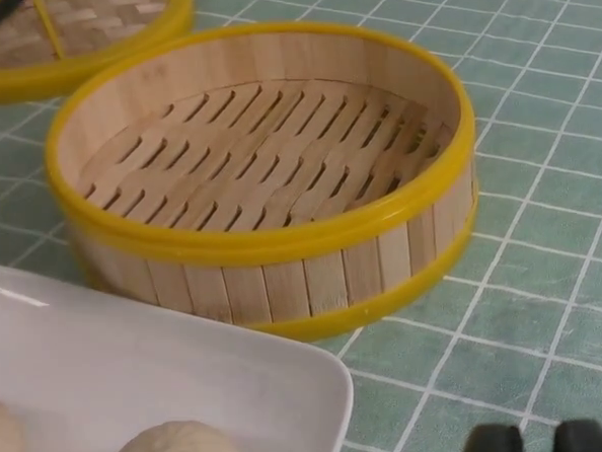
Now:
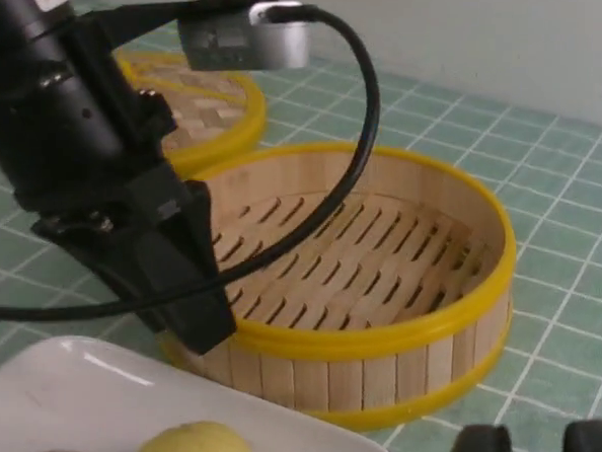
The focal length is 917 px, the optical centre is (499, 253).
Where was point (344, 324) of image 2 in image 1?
[284, 224]
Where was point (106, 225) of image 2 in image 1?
moved
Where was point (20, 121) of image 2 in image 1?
moved
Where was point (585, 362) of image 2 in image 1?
[564, 240]
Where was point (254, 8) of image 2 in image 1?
moved
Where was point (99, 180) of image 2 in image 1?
moved
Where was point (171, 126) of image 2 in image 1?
moved
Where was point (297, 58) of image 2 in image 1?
moved
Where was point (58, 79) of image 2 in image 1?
moved
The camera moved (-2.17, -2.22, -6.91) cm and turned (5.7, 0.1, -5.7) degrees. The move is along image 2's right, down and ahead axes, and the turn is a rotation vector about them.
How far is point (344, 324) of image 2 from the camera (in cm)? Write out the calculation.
In image 1: (284, 224)
Lens distortion: small
Without the rotation = (284, 224) rotated by (-5.7, -0.1, 5.7) degrees = (282, 294)
Disparity in x = 282 - 344 = -62 px
Pixels from centre = 282 - 499 = -217 px
Depth = (focal length * move right - pixels from centre * move ahead) / disparity = (917 * (-2.17) - (-217) * (-6.91)) / (-62) = (-1989.89 - 1499.47) / (-62) = -3489.36 / (-62) = 56.3 cm
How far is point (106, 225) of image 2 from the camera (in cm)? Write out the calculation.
In image 1: it moved, so can't triangulate
Depth by eye: about 38.3 cm
